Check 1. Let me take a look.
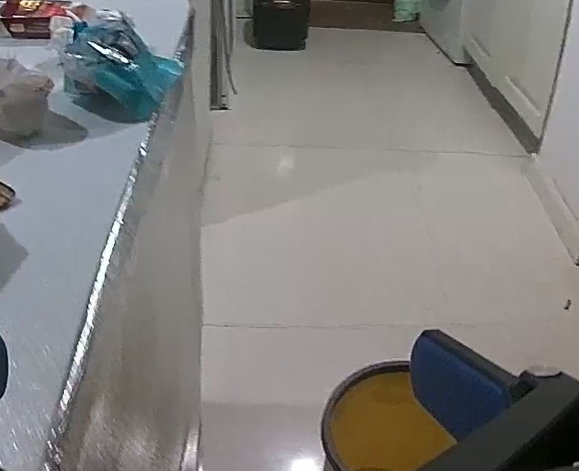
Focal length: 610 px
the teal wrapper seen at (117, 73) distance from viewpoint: 16.0 in.
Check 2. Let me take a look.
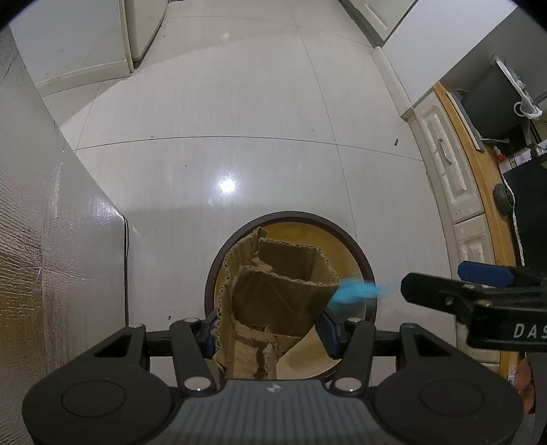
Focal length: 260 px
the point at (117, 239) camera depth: 18.0 in.
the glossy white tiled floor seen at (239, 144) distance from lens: 26.0 in.
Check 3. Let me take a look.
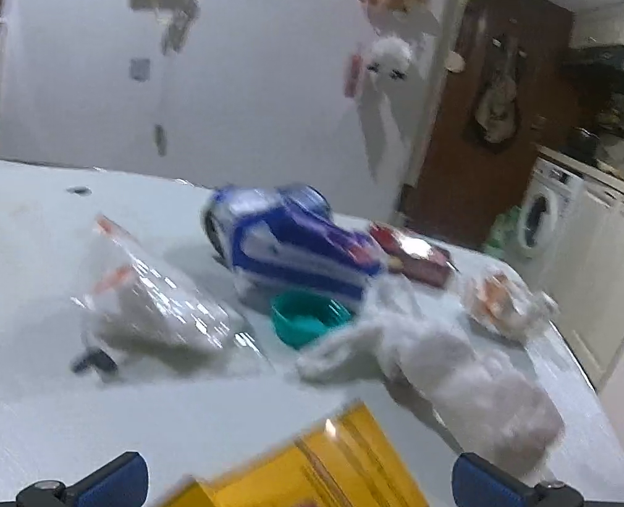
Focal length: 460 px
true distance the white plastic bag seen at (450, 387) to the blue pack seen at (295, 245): 5.4 in.
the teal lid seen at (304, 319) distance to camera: 12.2 in.
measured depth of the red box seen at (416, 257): 16.7 in.
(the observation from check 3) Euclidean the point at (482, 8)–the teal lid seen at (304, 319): 125.0 in.
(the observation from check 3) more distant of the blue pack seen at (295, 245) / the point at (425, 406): The blue pack seen at (295, 245).
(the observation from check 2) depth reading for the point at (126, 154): 22.5 in.
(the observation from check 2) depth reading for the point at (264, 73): 29.5 in.
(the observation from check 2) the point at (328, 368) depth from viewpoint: 13.4 in.
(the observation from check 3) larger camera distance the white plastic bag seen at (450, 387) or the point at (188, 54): The point at (188, 54).
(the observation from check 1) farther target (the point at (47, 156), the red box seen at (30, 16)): The red box seen at (30, 16).
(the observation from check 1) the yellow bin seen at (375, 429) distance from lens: 38.4 in.
